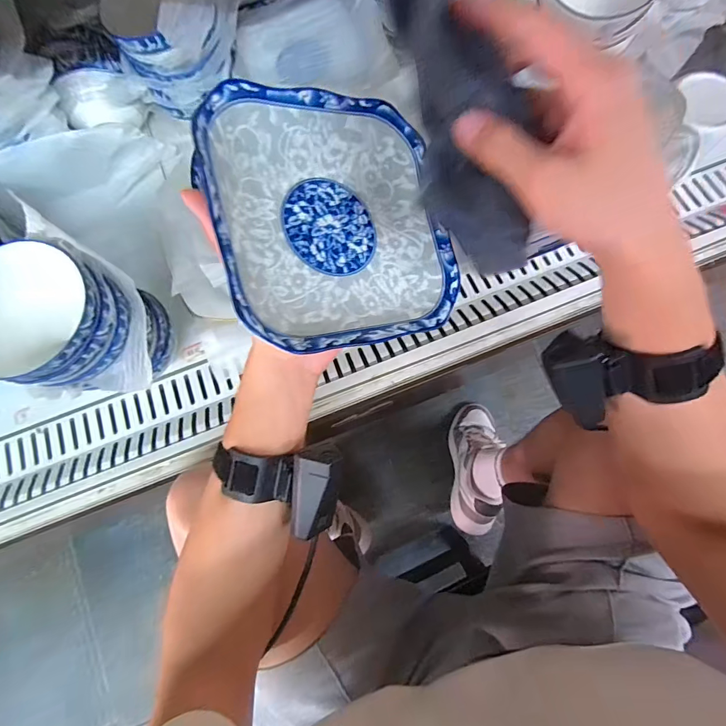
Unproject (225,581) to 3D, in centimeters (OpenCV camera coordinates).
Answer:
(-10.2, 16.1, 28.8)

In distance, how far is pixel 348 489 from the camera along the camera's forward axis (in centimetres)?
82.2

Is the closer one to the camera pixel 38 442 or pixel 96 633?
pixel 38 442

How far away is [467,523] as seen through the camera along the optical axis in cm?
76.5

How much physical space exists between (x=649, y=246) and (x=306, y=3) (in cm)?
55.9

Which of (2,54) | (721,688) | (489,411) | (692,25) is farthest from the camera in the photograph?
(489,411)

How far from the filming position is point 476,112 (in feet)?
0.72

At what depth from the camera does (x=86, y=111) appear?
0.47 m

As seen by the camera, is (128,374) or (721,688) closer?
(721,688)

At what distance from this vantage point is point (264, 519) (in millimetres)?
299

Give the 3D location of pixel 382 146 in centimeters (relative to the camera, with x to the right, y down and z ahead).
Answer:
(1.6, -17.1, 30.9)

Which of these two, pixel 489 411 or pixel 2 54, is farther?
pixel 489 411

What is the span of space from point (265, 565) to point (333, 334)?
0.631ft

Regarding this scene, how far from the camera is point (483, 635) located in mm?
410

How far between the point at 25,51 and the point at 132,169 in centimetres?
14.0

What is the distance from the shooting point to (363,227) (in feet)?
0.98

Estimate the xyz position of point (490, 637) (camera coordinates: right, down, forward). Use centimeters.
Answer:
(13.3, 28.6, 40.7)

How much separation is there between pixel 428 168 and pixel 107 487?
1.466ft

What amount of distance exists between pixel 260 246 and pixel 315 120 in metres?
0.11

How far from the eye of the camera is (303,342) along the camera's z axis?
23.8 cm

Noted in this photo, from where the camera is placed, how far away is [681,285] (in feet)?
0.71

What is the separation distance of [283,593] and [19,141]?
0.56 m

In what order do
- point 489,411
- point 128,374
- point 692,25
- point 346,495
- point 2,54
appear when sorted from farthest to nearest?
point 489,411 → point 346,495 → point 692,25 → point 2,54 → point 128,374
